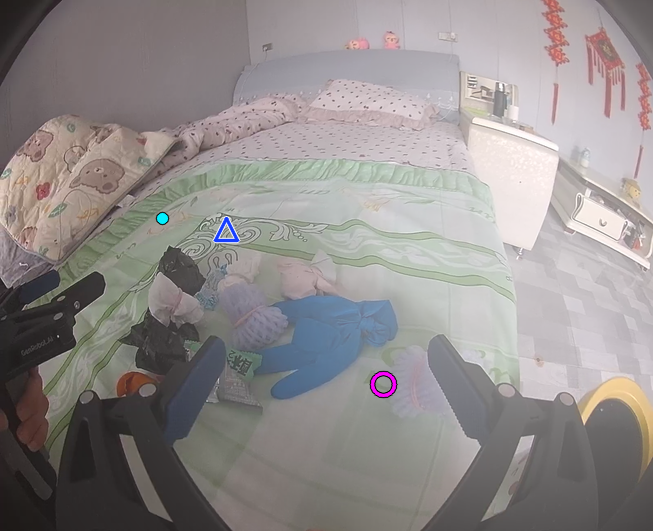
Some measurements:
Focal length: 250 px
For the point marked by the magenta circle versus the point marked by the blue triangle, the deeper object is the point marked by the blue triangle.
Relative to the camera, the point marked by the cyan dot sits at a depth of 51.9 centimeters.
